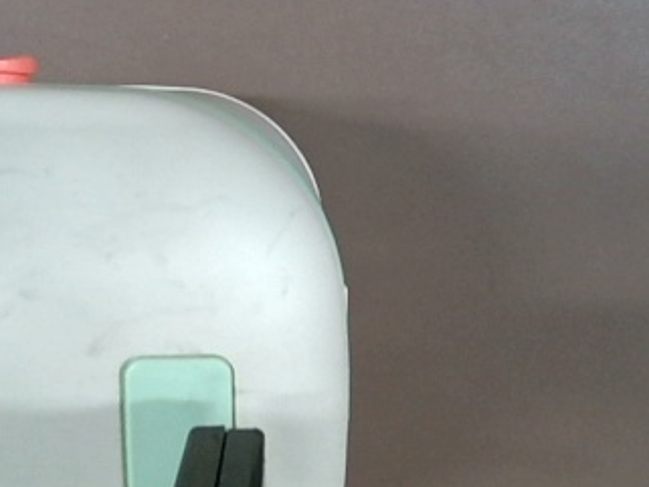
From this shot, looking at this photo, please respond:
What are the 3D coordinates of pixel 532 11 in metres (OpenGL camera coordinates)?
(0.090, 0.101, -0.337)

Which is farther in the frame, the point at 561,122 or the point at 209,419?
the point at 561,122

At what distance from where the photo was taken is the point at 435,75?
0.342 meters

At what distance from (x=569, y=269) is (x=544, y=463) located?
0.094 meters

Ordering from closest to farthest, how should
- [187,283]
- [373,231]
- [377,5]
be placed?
[187,283]
[377,5]
[373,231]

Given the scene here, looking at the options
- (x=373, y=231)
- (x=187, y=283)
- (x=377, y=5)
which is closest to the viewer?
(x=187, y=283)

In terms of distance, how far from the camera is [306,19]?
336 millimetres

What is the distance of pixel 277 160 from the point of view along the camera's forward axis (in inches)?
7.37

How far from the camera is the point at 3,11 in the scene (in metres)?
0.333

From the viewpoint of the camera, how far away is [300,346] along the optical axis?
0.593 ft

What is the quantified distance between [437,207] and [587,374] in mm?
106

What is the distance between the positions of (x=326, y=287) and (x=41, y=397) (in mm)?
69

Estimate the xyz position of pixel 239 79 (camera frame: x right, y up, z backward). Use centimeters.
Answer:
(-3.8, 7.3, -34.1)

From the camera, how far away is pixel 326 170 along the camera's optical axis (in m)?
0.351

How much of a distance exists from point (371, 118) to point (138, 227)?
0.194 metres

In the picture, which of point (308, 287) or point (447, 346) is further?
point (447, 346)

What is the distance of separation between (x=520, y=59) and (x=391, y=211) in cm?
8.8

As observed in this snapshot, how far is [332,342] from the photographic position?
0.613 ft

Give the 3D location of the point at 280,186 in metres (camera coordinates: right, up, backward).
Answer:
(-0.010, 0.013, -0.180)

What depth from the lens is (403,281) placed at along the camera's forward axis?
0.362 metres

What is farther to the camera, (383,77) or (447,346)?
(447,346)

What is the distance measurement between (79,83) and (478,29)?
0.178 m

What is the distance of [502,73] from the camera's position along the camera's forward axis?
0.343 meters
